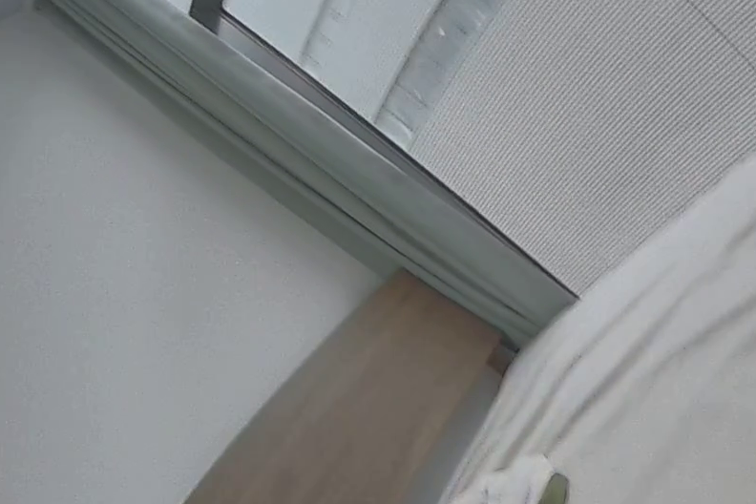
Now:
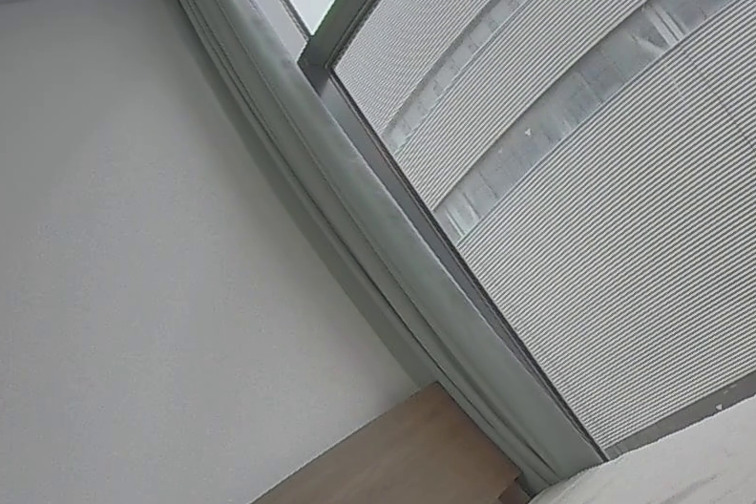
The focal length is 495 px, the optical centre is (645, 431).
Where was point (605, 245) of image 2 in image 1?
[531, 89]
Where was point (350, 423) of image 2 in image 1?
[329, 327]
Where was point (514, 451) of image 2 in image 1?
[490, 314]
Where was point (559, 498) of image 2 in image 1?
[541, 342]
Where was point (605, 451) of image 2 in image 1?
[577, 291]
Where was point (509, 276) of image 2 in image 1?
[445, 147]
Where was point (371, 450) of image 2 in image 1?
[354, 343]
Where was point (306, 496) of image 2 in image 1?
[303, 398]
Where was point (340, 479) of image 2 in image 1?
[330, 376]
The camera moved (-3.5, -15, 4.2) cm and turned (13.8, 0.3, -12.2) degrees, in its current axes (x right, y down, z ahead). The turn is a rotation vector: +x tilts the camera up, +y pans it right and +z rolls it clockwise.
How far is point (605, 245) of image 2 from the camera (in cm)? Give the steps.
In image 1: (531, 89)
Lens distortion: too large to triangulate
Estimated depth ≈ 124.7 cm
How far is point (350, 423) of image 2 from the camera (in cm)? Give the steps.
In image 1: (329, 327)
Lens distortion: too large to triangulate
Estimated depth ≈ 125.6 cm
